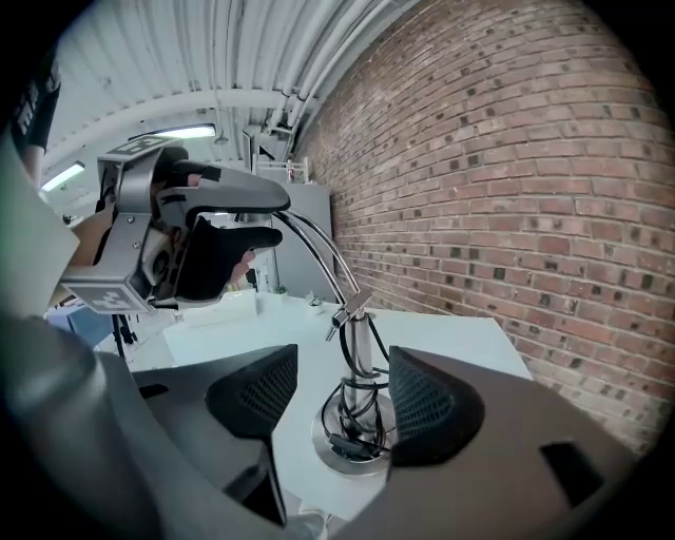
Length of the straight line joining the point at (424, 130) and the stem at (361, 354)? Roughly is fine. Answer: 919 mm
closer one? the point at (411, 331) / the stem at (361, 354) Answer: the stem at (361, 354)
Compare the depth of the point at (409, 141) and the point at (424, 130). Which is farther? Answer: the point at (409, 141)
